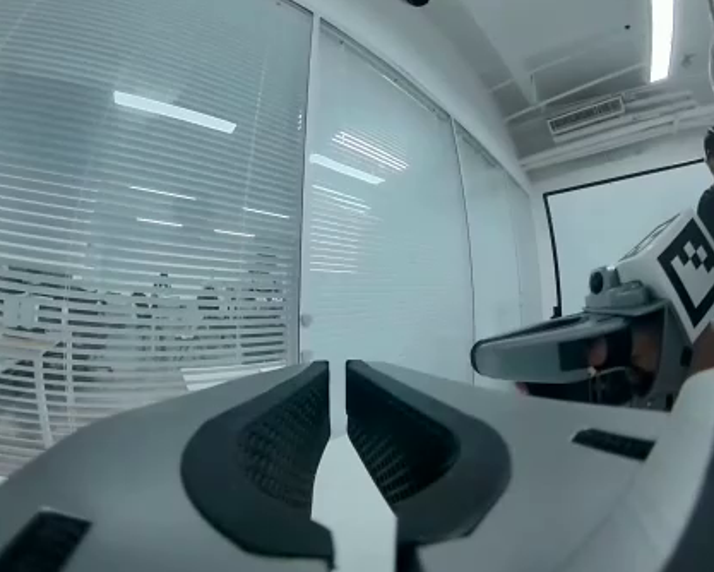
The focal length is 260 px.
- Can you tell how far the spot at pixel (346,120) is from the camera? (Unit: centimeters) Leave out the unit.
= 77.3
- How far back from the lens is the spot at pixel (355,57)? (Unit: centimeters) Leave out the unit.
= 80.5
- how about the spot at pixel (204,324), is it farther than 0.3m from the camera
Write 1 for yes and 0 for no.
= 1
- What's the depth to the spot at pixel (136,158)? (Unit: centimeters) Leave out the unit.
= 38.1
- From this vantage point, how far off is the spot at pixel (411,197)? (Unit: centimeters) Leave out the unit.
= 102.1
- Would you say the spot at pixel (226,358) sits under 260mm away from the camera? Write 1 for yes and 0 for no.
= 0
